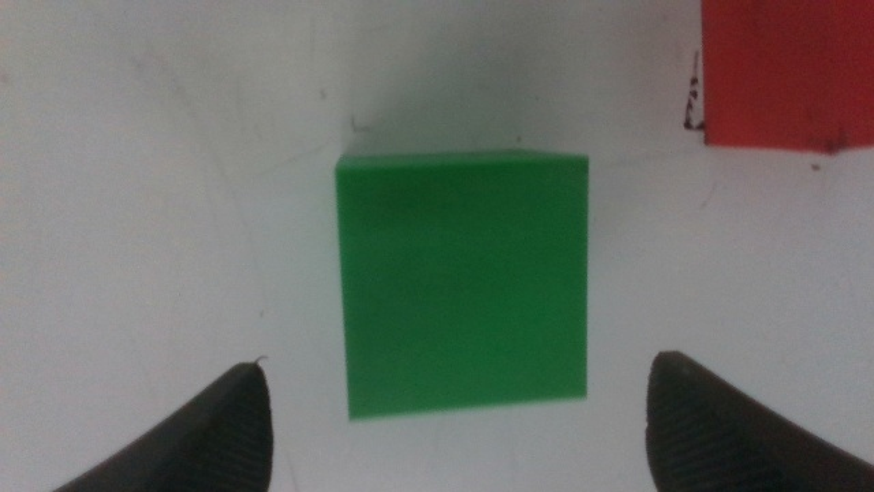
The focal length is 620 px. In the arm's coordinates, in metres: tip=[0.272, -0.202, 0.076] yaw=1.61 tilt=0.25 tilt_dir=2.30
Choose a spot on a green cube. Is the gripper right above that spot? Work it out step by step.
Green cube: pixel (464, 280)
Spot straight below the gripper: (440, 373)
Error right in the image ≈ 0.006 m
Error up in the image ≈ 0.020 m
Image right, in the arm's axes = (cos(yaw), sin(yaw)) = (cos(1.61), sin(1.61)) = (-0.039, 0.999)
Image up, in the arm's axes = (-sin(yaw), cos(yaw)) = (-0.999, -0.039)
Move = error right * image right + error up * image up = 0.006 * (-0.039, 0.999) + 0.020 * (-0.999, -0.039) = (-0.020, 0.005) m
New position = tip + move = (0.272, -0.202) + (-0.020, 0.005) = (0.252, -0.197) m
Distance to move = sqrt((-0.020)^2 + 0.005^2) = 0.021 m
Lined up (within 0.02 m)? 0.021 >= 0.02, so no
